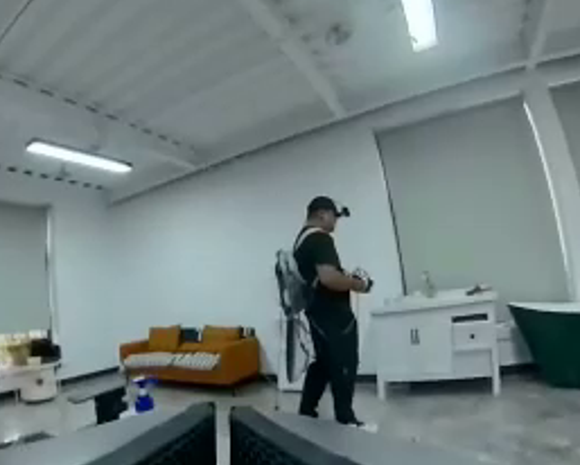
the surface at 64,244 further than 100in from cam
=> yes
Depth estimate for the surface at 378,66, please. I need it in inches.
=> Its depth is about 119.9in.
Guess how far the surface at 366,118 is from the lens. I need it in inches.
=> I'd say 145.5in.
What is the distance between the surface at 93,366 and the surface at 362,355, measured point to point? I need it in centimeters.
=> Just about 375.9cm.
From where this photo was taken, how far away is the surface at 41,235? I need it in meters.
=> That's 3.961m.
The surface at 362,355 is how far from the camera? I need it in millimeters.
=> The depth is 3421mm.
